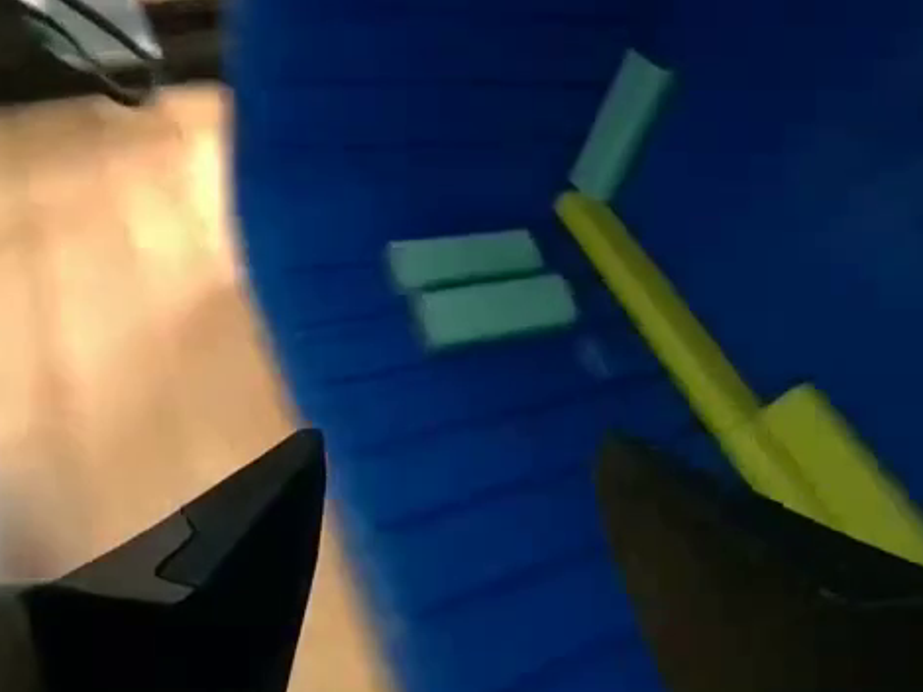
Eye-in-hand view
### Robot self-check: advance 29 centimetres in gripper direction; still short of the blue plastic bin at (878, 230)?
no

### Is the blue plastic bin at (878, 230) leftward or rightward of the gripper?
right

